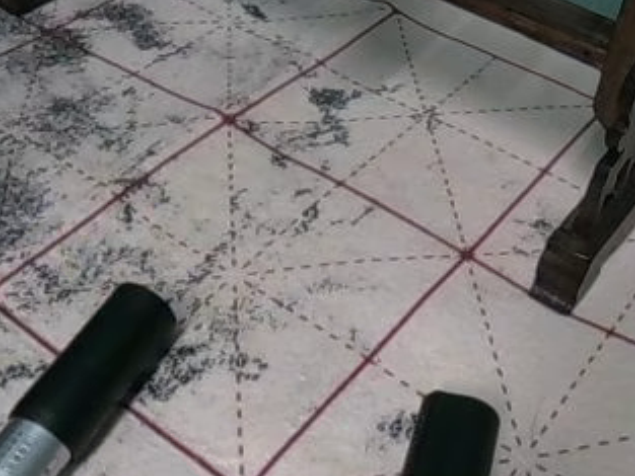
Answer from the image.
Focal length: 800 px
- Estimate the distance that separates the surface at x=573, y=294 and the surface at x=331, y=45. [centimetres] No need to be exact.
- 15 centimetres.
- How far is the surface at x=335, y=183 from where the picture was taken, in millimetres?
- 267 millimetres.
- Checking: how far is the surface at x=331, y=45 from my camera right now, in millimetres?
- 324 millimetres.
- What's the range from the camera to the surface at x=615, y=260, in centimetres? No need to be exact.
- 24 centimetres.
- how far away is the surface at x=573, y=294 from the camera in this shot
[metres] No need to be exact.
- 0.22 metres.
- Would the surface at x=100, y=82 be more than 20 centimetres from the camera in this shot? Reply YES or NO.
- YES.
